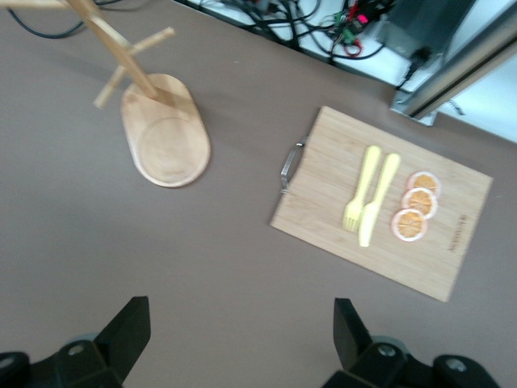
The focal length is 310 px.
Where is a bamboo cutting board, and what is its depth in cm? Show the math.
Pixel: (426, 264)
Edge pixels: (298, 166), (469, 240)
Apparent size = √((469 − 298)² + (240 − 166)²) = 186 px
Actual size ≈ 32.8 cm
Distance from the camera = focal length × actual size ÷ apparent size = 310 × 32.8 ÷ 186 = 54.7 cm
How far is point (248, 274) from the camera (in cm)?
55.2
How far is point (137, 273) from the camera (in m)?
0.550
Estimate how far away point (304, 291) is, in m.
0.549
